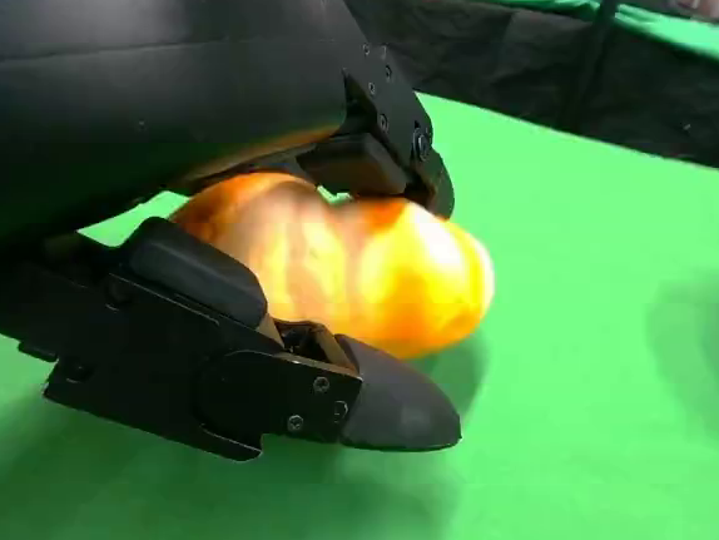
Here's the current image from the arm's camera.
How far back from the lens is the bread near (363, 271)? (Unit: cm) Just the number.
13.0
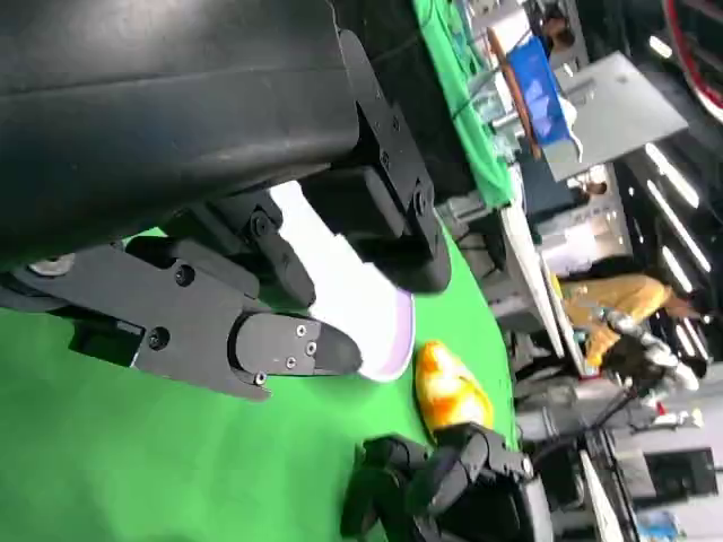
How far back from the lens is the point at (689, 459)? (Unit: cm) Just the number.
267.9
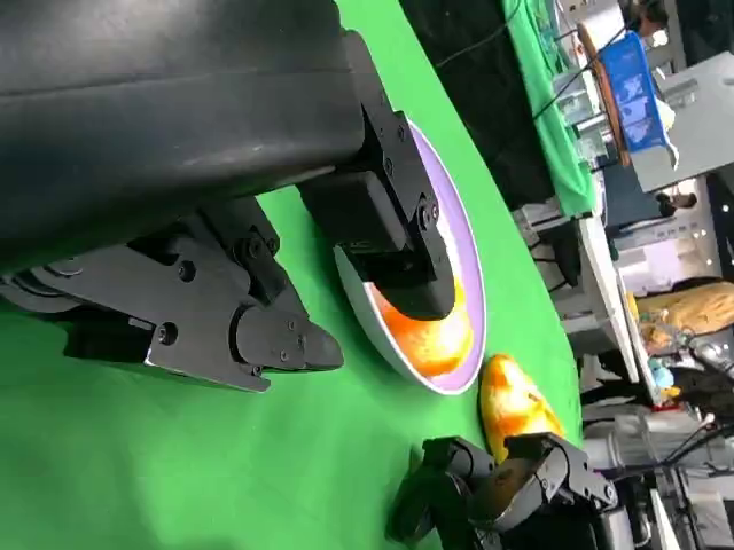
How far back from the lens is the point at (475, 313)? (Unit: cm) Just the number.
36.9
